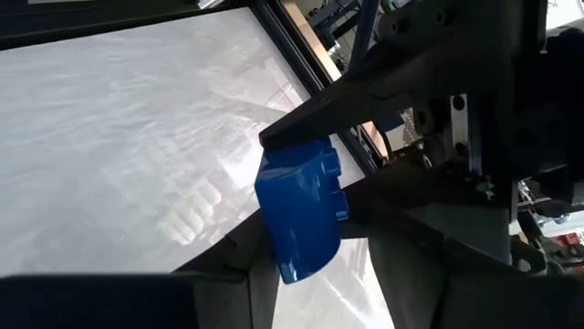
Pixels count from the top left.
The span of the blue brick along its longest direction is 4.5 centimetres.
In this image, the depth of the blue brick is roughly 9.0 centimetres.
